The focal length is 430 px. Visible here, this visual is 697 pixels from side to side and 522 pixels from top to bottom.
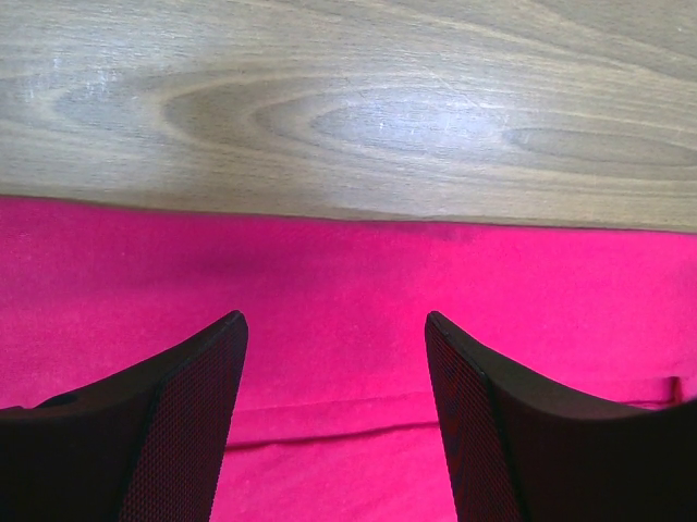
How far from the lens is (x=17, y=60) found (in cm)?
14.2

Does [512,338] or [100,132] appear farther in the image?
[512,338]

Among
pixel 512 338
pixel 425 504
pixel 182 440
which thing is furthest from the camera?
pixel 425 504

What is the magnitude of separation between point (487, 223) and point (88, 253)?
182mm

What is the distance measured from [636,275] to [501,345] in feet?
0.328

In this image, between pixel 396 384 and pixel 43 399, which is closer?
pixel 43 399

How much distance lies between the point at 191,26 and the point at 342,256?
0.108 meters

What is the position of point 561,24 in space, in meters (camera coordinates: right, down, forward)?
(0.097, -0.112, 0.195)

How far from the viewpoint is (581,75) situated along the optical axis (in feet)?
0.680

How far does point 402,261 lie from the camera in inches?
8.14

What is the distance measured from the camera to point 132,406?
7.3 cm

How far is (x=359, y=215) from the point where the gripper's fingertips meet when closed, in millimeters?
64

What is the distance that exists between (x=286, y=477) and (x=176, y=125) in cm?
18.1

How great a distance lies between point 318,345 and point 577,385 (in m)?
0.185

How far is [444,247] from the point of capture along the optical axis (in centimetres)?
21.2

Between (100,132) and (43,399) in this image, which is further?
(43,399)

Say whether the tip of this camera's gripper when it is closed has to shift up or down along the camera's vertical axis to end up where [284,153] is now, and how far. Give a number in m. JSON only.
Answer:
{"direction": "up", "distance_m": 0.066}

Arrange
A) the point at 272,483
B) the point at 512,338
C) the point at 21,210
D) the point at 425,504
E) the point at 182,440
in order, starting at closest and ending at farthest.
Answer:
the point at 182,440, the point at 21,210, the point at 272,483, the point at 512,338, the point at 425,504

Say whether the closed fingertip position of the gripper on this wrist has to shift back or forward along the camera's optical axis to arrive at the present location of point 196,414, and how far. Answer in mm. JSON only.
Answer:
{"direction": "back", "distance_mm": 47}

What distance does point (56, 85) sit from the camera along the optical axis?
5.78 inches

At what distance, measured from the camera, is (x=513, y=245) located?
0.225m

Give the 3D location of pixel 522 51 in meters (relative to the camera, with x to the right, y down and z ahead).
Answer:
(0.079, -0.099, 0.194)

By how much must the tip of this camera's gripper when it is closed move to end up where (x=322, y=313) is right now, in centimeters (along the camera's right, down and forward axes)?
(-0.7, 0.4, 5.4)

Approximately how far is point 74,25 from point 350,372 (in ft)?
0.594

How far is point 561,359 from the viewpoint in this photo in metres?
0.265

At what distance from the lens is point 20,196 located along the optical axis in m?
0.154

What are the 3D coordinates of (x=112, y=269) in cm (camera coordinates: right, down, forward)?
(-9.6, 0.1, 17.1)
